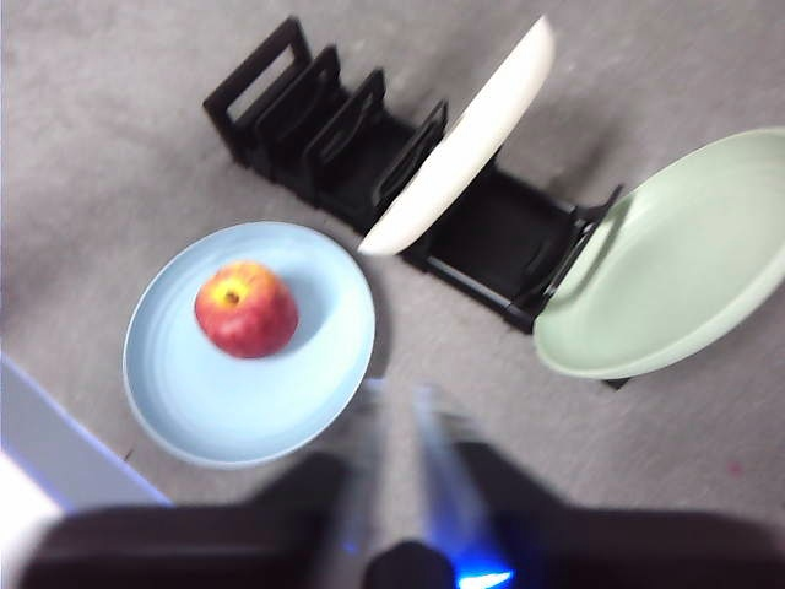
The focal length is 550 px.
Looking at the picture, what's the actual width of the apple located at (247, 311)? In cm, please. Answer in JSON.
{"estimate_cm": 7}

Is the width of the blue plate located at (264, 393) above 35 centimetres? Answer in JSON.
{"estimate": false}

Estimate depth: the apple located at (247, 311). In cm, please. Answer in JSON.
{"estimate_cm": 39}

